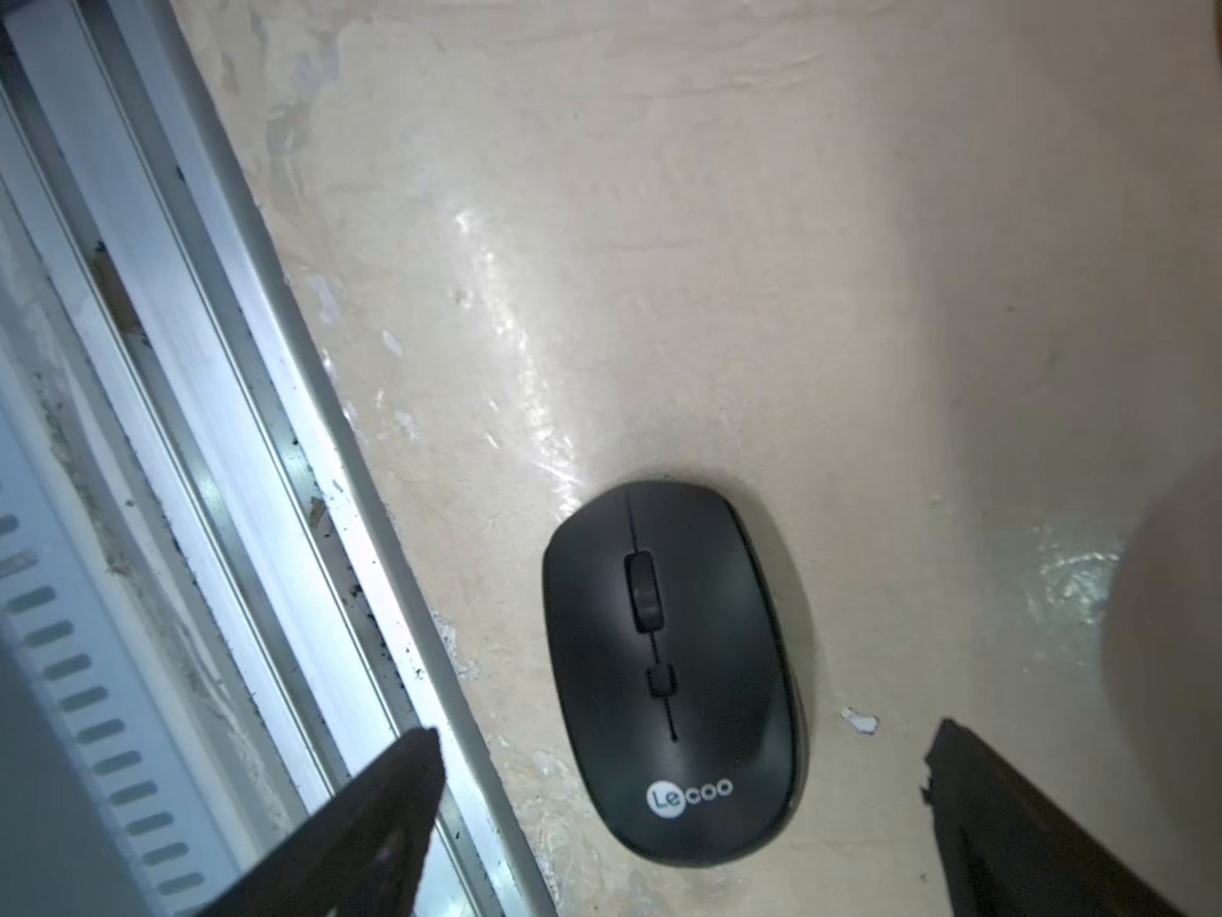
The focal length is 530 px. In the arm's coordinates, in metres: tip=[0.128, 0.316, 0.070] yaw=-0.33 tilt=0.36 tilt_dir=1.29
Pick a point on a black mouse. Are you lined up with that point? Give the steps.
Black mouse: pixel (669, 662)
Going straight down, the gripper lands at: (688, 685)
Error right in the picture ≈ -0.005 m
Error up in the picture ≈ 0.005 m
Picture right, in the arm's axes = (cos(yaw), sin(yaw)) = (cos(-0.33), sin(-0.33)) = (0.946, -0.324)
Picture up, in the arm's axes = (-sin(yaw), cos(yaw)) = (0.324, 0.946)
Move = error right · picture right + error up · picture up = -0.005 · (0.946, -0.324) + 0.005 · (0.324, 0.946) = (-0.003, 0.006) m
Goal = tip + move = (0.128, 0.316) + (-0.003, 0.006) = (0.125, 0.322) m
Distance to move = √((-0.003)² + 0.006²) = 0.007 m
Lined up (within 0.02 m)? 0.007 < 0.02, so yes
